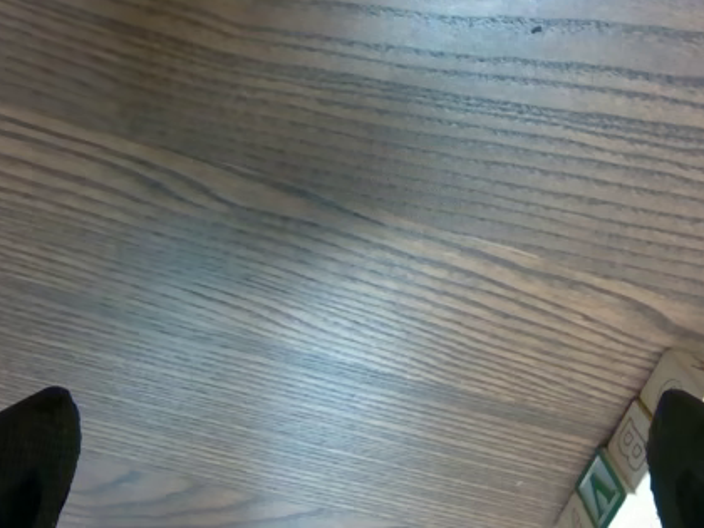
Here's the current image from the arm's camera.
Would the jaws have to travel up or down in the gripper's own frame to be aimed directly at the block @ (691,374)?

Move the gripper down.

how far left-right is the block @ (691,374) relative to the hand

Looks like 14.3 centimeters right.

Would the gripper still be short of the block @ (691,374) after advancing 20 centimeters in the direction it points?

No.

